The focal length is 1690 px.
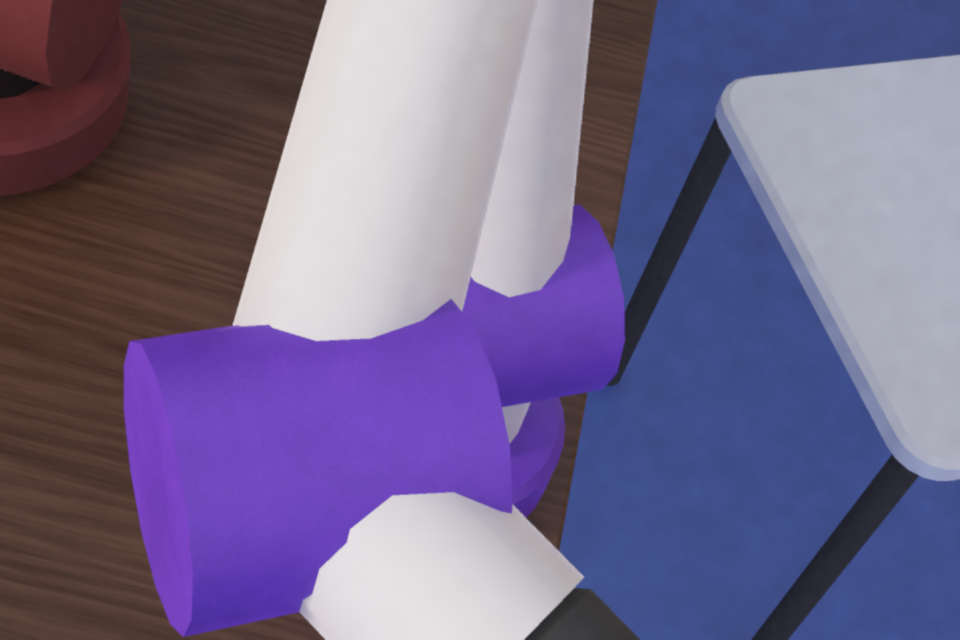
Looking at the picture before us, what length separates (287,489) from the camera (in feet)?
1.288

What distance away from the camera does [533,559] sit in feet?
1.345

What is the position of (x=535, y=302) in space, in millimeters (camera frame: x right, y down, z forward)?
(20, -6, 618)

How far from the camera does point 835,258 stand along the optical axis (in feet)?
4.840

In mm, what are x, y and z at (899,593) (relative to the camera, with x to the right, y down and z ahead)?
(456, 297, 1839)

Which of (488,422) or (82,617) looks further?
(82,617)

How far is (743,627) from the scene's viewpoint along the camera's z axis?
1772 mm

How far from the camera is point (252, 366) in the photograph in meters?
0.402

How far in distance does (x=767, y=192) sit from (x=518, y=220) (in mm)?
949

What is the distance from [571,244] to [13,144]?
26.5 centimetres

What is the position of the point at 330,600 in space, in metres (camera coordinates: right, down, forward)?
(-0.036, 0.067, 0.407)

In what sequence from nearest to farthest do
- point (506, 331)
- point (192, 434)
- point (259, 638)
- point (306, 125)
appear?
point (192, 434), point (306, 125), point (506, 331), point (259, 638)

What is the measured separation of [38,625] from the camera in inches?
25.41

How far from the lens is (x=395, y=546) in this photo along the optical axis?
401mm

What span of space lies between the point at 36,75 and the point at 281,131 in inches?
5.77

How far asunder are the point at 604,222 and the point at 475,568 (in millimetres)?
446

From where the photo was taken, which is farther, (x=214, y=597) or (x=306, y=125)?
(x=306, y=125)

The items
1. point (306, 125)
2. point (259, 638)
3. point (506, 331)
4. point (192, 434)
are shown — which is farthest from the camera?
point (259, 638)

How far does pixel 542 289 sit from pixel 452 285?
0.186 metres

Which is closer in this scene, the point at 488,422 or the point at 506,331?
the point at 488,422

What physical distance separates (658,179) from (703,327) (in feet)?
0.754

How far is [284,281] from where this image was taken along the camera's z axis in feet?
1.385

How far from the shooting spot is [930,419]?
139.0cm
